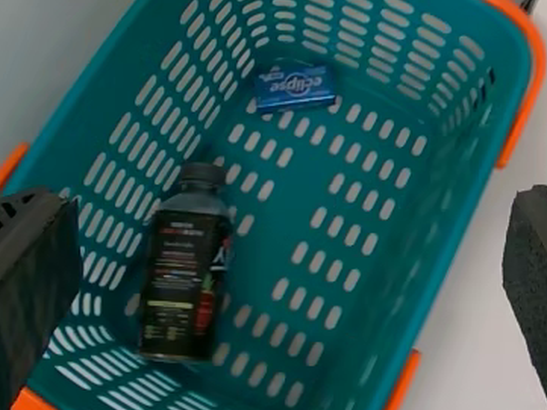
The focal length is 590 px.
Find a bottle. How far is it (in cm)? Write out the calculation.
Pixel: (190, 224)
Edge pixels: (173, 358), (201, 164)
Span in pixels = sqrt((201 - 173)^2 + (358 - 164)^2) = 196 px
Physical span: about 16.0 cm
Distance from the camera = focal length * physical span / span in pixels = 590 * 16.0 / 196 = 48.2 cm
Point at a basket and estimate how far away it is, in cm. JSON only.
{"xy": [352, 194], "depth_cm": 56.6}
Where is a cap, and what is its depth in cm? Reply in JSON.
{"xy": [193, 171], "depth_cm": 51.2}
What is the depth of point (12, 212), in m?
0.105
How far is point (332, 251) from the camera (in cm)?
54.6
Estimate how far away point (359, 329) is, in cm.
45.8
